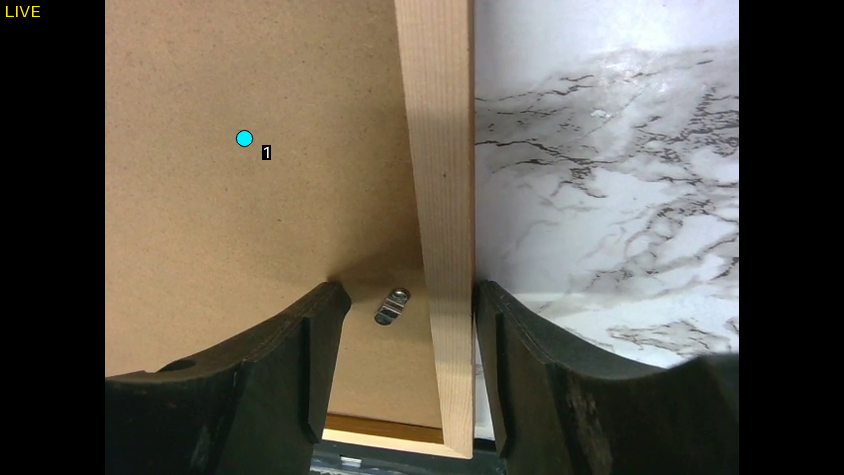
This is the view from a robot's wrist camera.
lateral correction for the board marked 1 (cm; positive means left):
4.9
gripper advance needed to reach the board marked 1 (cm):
1.9
